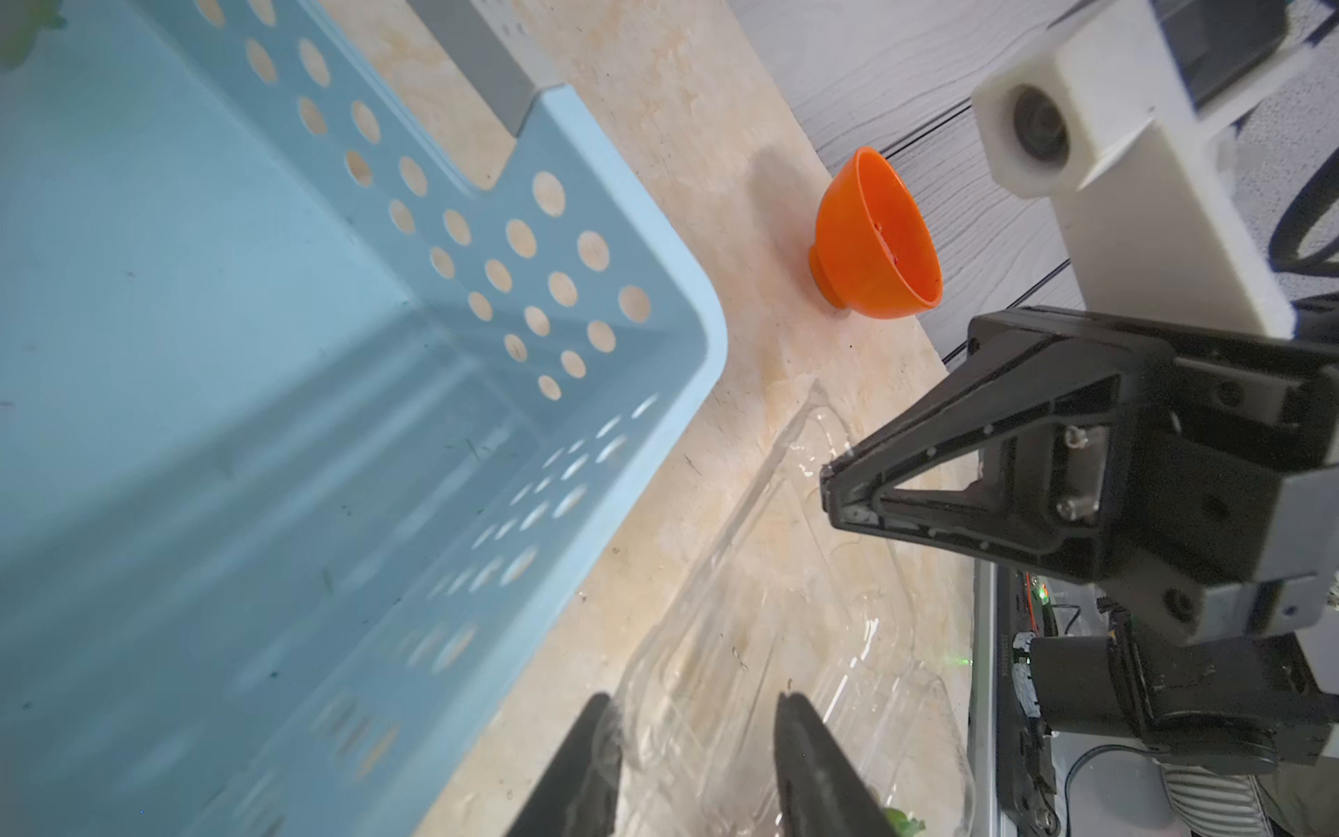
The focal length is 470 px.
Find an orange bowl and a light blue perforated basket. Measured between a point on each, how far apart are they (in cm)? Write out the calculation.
Orange bowl: pixel (872, 254), depth ≈ 28.7 cm
Light blue perforated basket: pixel (332, 448), depth ≈ 11.7 cm
Difference across the image ≈ 23.1 cm
Depth difference = 28.7 - 11.7 = 17.0 cm
Straight-line distance = sqrt(difference across the image^2 + depth difference^2) = sqrt(23.1^2 + 17.0^2) = 28.7 cm
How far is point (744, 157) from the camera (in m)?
0.317
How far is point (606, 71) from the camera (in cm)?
24.4
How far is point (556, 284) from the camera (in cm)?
11.5
